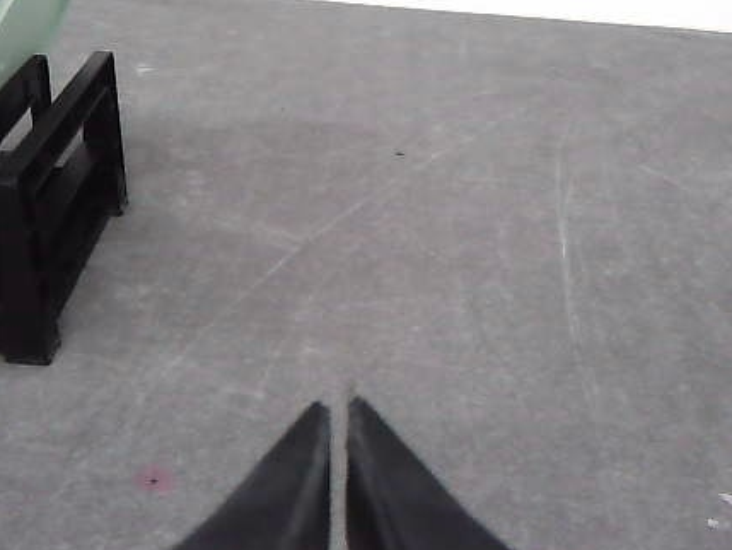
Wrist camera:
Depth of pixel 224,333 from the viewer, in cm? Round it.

~31 centimetres

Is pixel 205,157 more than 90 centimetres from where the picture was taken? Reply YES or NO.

NO

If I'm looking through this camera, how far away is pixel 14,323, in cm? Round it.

~28 centimetres

